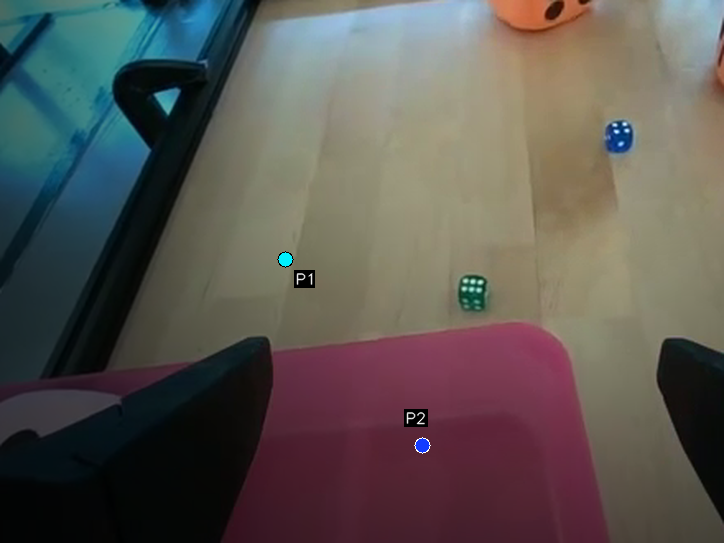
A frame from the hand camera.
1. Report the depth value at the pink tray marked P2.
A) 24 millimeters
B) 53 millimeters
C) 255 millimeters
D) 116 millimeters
C) 255 millimeters
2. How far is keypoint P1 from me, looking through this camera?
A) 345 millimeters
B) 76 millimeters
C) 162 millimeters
A) 345 millimeters
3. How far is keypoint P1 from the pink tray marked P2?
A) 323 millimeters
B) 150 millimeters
B) 150 millimeters
